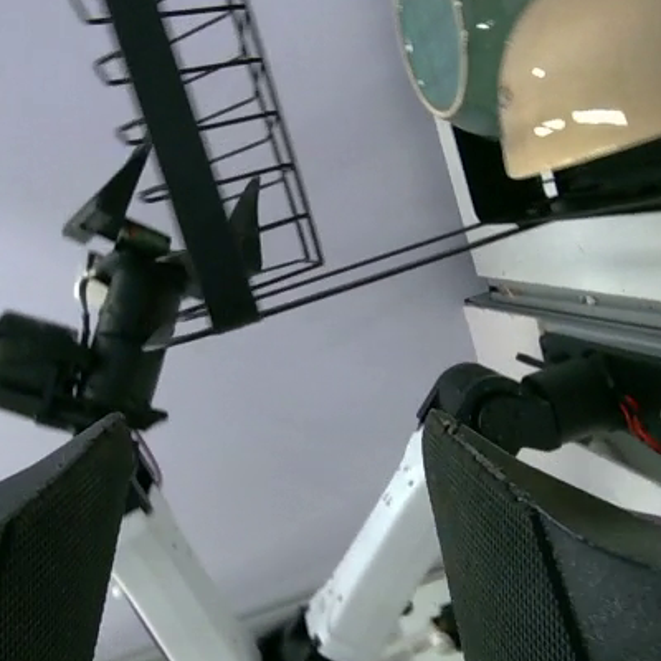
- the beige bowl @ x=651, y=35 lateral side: right
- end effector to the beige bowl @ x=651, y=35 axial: 11 centimetres
